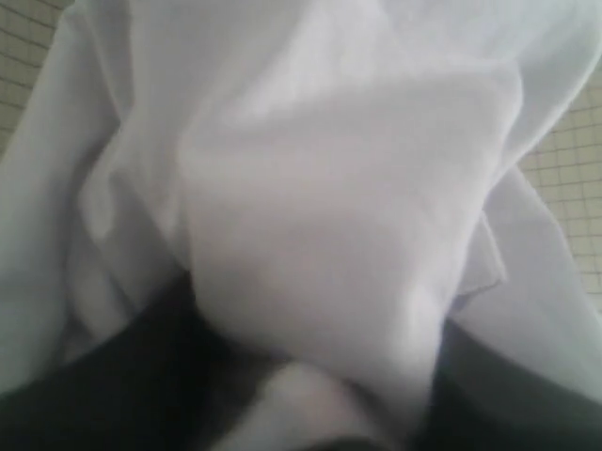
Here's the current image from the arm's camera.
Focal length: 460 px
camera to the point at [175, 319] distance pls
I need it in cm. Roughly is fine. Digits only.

9

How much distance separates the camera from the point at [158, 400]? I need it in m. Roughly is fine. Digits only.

0.08

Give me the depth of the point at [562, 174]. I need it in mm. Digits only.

239

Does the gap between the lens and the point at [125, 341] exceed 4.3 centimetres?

Yes

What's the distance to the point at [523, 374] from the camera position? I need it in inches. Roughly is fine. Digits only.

3

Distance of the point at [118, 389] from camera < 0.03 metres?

No

